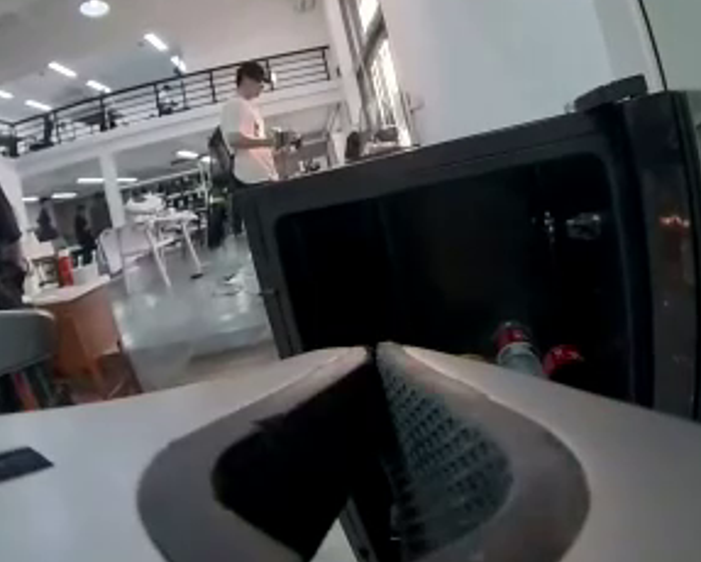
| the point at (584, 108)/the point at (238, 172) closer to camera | the point at (584, 108) |
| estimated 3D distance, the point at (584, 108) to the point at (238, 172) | 2.45 m |
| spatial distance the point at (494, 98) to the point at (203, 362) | 2.35 m |
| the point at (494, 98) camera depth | 1.77 m |
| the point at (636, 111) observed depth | 0.21 m |
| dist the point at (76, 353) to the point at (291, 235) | 2.15 m |
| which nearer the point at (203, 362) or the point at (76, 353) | the point at (76, 353) |
